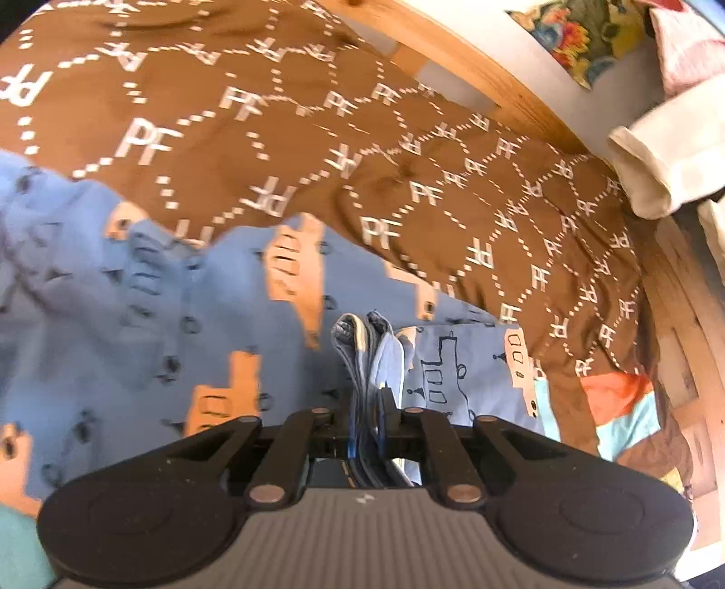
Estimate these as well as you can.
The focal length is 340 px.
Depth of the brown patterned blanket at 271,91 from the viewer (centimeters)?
approx. 21.7 centimeters

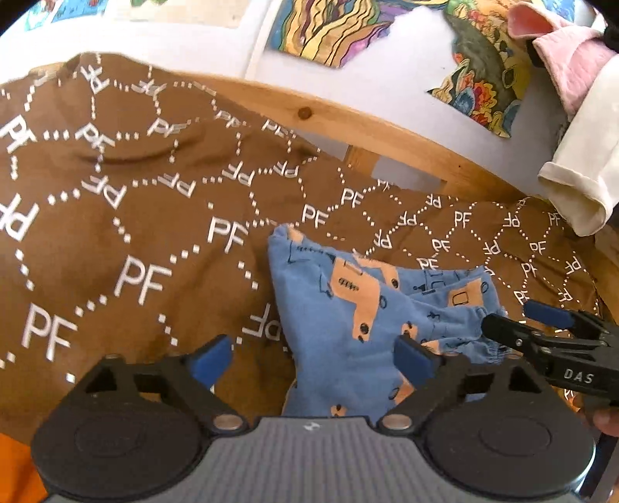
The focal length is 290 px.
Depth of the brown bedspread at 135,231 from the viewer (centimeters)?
approx. 16.2 centimeters

